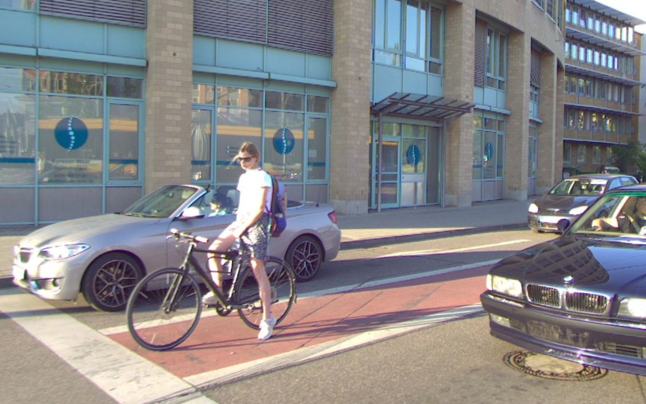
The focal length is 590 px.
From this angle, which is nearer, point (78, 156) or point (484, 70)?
point (78, 156)

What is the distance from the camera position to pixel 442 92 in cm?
2038

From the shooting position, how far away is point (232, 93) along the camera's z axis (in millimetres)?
17529

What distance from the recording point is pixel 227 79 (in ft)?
48.5

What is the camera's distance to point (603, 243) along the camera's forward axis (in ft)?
16.3

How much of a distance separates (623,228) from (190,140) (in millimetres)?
10901

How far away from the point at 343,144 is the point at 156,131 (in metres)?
5.50

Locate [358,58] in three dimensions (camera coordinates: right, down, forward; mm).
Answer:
(1018, -3898, 16403)

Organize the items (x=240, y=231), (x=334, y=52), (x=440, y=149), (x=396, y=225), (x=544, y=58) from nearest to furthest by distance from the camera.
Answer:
(x=240, y=231) → (x=396, y=225) → (x=334, y=52) → (x=440, y=149) → (x=544, y=58)

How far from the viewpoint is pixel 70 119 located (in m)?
12.8

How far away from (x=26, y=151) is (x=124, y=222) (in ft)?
23.6

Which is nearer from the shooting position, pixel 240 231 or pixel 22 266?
pixel 240 231

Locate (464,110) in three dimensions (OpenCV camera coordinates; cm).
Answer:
(467, -290, 1924)

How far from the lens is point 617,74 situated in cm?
5723

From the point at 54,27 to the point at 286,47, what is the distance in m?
5.80

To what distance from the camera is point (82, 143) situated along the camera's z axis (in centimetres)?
1305

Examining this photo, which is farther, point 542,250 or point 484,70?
point 484,70

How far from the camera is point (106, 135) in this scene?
13.3 m

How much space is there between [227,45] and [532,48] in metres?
15.2

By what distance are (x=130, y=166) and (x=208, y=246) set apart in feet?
30.0

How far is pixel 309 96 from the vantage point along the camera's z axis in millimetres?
18012

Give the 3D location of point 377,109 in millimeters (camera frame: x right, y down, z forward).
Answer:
(1642, -2666, 17501)

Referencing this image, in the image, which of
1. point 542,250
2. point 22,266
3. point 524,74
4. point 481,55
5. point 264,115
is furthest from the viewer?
point 524,74
